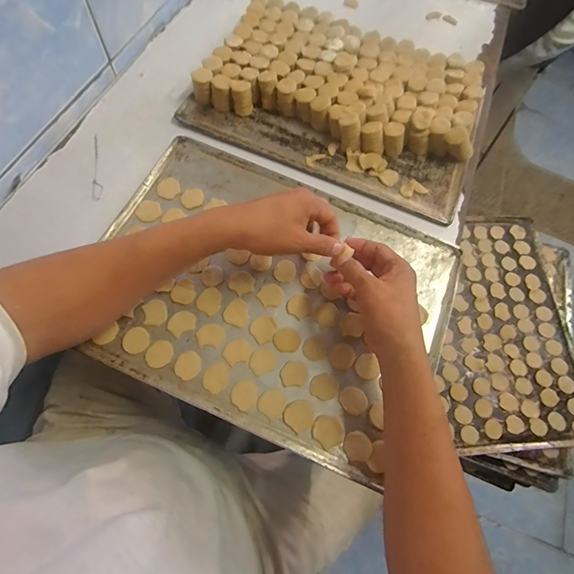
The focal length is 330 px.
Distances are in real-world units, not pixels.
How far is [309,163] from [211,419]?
84.2 centimetres

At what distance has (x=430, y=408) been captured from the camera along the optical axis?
29.1 cm

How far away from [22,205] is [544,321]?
895mm

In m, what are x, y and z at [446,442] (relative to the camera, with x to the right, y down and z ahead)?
(0.139, 0.135, 0.286)

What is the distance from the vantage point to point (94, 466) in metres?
0.334

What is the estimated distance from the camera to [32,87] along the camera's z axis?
42.8 cm

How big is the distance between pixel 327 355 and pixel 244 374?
103 mm

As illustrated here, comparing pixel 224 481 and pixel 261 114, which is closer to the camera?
pixel 224 481

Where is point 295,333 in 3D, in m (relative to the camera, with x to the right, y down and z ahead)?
(0.011, 0.057, 0.411)

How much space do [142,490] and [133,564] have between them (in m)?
0.077

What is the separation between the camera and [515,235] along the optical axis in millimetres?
707

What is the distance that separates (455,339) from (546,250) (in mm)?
306

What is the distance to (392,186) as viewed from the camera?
507 mm

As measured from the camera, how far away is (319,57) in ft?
1.809

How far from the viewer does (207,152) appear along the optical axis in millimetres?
497

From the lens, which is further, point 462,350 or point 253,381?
point 462,350

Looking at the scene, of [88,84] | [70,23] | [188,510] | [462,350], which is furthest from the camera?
[462,350]

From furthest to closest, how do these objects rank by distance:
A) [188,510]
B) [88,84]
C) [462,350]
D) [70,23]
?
[462,350]
[88,84]
[70,23]
[188,510]

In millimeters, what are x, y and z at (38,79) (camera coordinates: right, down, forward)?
(-326, -273, 433)

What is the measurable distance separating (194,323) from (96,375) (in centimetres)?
21.6

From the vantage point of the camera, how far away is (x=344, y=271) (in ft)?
1.195

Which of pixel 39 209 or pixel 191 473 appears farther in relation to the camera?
pixel 39 209

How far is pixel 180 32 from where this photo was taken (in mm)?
600
